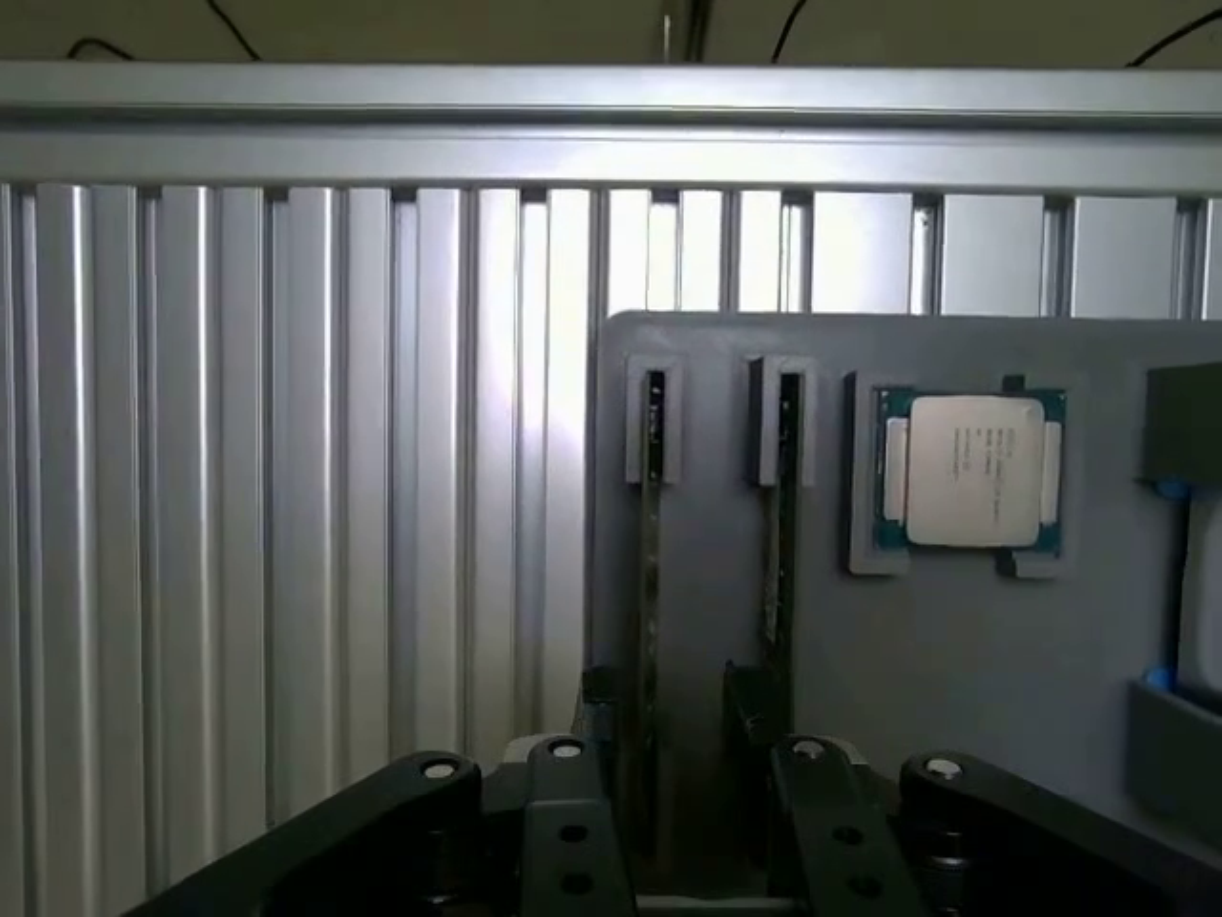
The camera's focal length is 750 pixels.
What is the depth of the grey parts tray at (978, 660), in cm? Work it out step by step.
Real span ≈ 17.2 cm
Edges: (593, 570), (1172, 579)
Span in pixels = √((1172 − 593)² + (579 − 570)²) = 579 px
Depth = focal length × real span ÷ span in pixels = 750 × 17.2 ÷ 579 = 22.3 cm
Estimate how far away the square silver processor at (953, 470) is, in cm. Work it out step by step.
Real span ≈ 4.9 cm
Edges: (884, 468), (1057, 474)
Span in pixels = √((1057 − 884)² + (474 − 468)²) = 173 px
Depth = focal length × real span ÷ span in pixels = 750 × 4.9 ÷ 173 = 21.2 cm
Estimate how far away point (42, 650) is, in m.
0.235
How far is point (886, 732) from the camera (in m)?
0.225
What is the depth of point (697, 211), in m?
0.226
